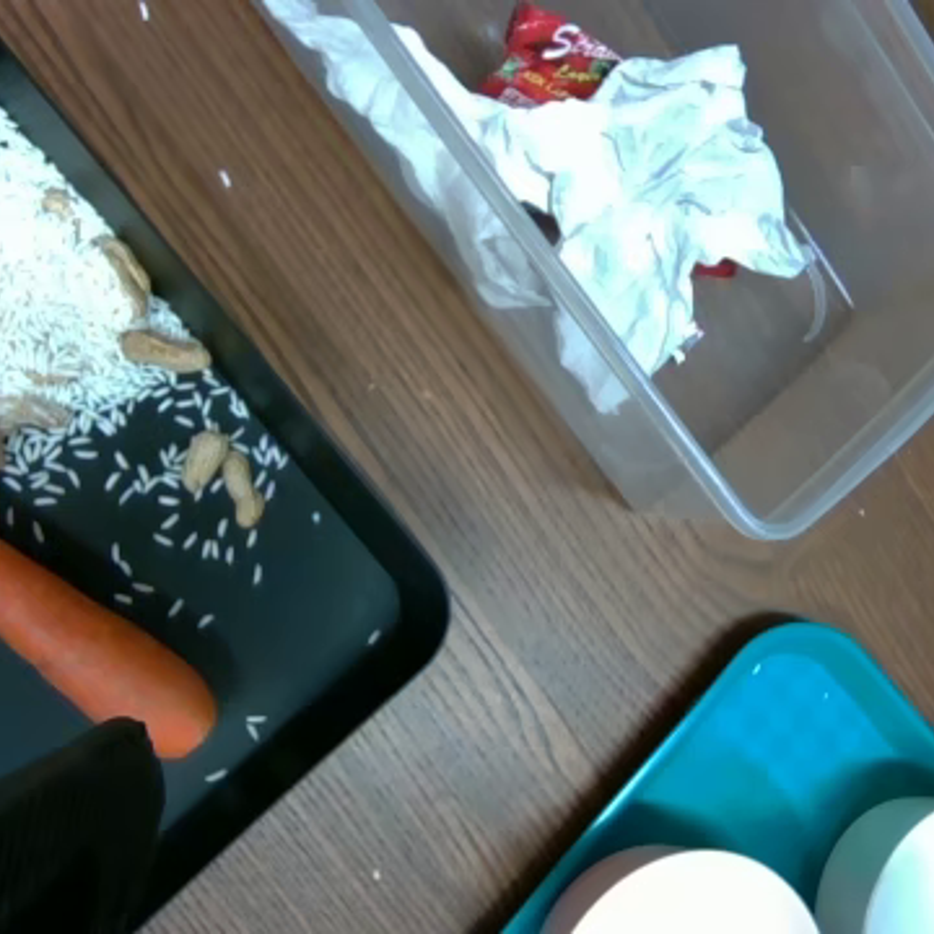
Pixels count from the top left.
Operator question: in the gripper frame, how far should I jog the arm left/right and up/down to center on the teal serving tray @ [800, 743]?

right by 10.9 centimetres, then down by 21.0 centimetres

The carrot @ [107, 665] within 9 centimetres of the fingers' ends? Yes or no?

no

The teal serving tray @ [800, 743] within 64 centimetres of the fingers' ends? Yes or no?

yes

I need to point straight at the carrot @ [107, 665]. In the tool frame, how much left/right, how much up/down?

left by 14.3 centimetres, then down by 9.9 centimetres

